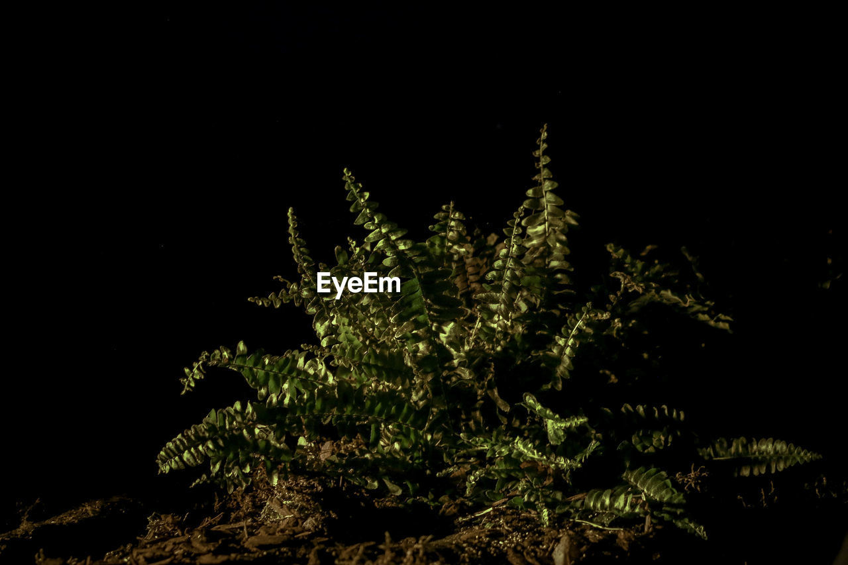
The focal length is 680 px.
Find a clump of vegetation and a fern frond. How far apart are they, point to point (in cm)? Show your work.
Clump of vegetation: at (473, 377), depth ≈ 66.0 cm
Fern frond: at (547, 220), depth ≈ 64.3 cm
Offset across the image ≈ 16.4 cm
Depth offset = 66.0 - 64.3 = 1.7 cm
Distance = sqrt(offset across the image^2 + depth offset^2) = sqrt(16.4^2 + 1.7^2) = 16.5 cm
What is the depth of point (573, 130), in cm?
78.2
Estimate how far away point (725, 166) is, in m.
0.76
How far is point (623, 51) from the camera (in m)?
0.76
